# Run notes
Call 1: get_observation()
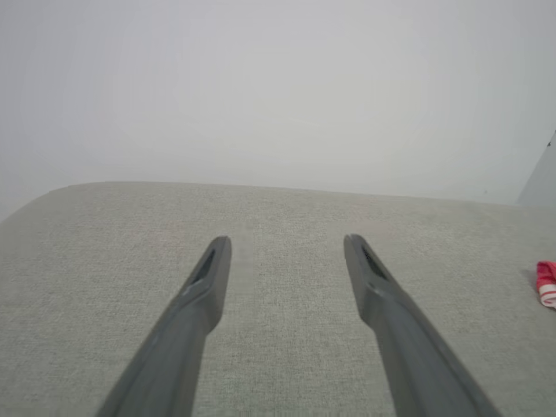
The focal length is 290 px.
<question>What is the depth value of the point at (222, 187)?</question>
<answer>approx. 45.6 cm</answer>
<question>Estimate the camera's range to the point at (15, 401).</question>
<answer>approx. 18.2 cm</answer>
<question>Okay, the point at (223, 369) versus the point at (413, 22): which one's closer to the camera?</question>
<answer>the point at (223, 369)</answer>
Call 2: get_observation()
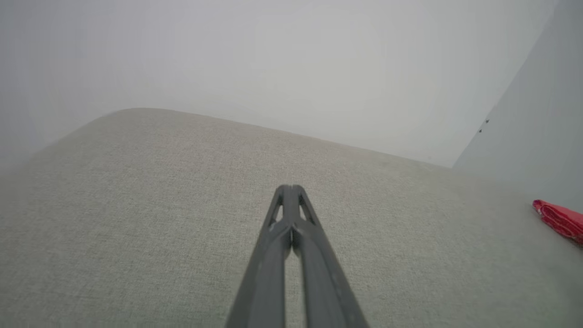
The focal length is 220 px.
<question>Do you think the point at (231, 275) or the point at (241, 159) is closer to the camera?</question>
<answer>the point at (231, 275)</answer>
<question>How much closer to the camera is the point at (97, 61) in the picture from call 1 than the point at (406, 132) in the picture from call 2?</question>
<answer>22.5 cm</answer>
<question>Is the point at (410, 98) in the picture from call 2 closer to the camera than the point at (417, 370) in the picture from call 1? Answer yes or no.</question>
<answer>no</answer>
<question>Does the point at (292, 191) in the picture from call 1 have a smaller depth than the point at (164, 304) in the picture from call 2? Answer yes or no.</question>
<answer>no</answer>
